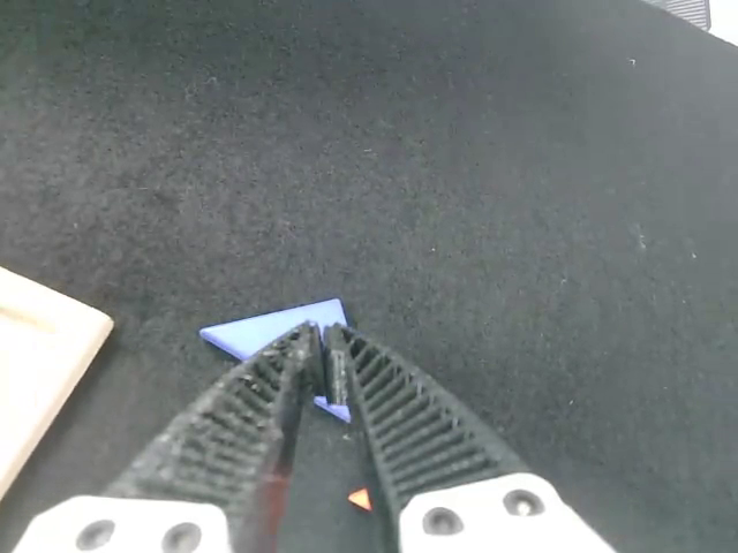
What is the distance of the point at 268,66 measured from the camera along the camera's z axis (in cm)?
22.7

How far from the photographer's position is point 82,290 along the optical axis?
0.175 metres

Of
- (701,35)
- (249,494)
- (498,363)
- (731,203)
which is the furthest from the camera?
(701,35)

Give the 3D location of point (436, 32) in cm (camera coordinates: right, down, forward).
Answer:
(3.6, -11.5, 25.7)

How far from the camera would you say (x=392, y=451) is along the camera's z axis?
0.092 meters

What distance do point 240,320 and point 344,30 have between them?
0.150 meters

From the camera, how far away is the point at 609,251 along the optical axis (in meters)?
0.229

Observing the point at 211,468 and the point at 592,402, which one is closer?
the point at 211,468

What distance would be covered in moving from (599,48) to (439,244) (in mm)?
156

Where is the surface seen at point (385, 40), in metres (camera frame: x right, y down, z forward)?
(0.011, -0.107, 0.248)

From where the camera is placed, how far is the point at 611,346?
0.211 m

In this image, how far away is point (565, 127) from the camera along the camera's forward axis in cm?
25.1

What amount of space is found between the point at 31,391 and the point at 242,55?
154 mm

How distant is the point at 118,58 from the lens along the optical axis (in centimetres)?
21.3

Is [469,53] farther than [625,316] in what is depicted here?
Yes

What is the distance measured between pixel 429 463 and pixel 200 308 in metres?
0.116

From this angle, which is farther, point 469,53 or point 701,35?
point 701,35

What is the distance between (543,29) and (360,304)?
186 mm

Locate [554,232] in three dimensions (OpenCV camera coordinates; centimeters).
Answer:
(8.3, -1.6, 22.6)

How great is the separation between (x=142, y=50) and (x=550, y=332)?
7.94 inches

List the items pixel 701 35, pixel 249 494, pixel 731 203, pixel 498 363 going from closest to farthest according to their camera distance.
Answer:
pixel 249 494
pixel 498 363
pixel 731 203
pixel 701 35

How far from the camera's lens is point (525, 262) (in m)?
0.217

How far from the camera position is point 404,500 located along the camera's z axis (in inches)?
3.24
